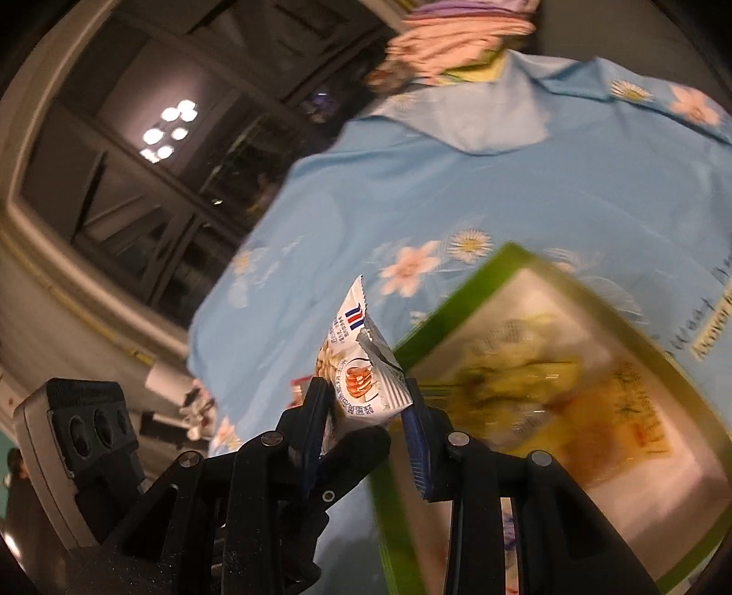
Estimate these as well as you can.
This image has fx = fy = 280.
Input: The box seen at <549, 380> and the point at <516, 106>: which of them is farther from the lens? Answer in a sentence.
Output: It would be the point at <516, 106>.
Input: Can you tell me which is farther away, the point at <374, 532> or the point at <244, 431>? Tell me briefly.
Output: The point at <244, 431>.
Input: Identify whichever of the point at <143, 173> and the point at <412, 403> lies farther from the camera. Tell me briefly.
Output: Probably the point at <143, 173>.
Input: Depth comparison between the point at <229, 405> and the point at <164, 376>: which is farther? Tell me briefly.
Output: The point at <164, 376>, by depth.
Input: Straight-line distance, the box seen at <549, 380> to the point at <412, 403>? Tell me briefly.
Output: Straight line: 122mm.
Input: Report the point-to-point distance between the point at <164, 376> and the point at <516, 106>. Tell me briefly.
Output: Roughly 1544mm in a straight line.
